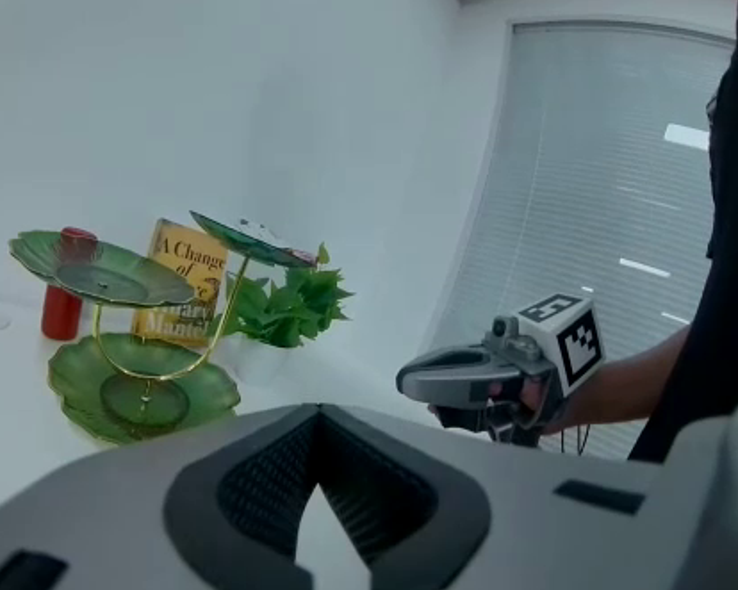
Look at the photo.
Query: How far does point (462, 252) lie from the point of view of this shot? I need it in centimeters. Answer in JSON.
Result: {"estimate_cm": 89.8}
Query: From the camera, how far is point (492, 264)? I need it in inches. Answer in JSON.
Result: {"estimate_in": 33.7}
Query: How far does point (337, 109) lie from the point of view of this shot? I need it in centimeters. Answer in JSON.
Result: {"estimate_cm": 66.6}
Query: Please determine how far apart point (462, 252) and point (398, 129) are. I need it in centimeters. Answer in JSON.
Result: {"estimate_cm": 49.4}
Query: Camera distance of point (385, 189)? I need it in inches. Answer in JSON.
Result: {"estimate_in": 36.2}
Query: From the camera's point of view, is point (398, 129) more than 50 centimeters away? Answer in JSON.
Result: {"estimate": true}
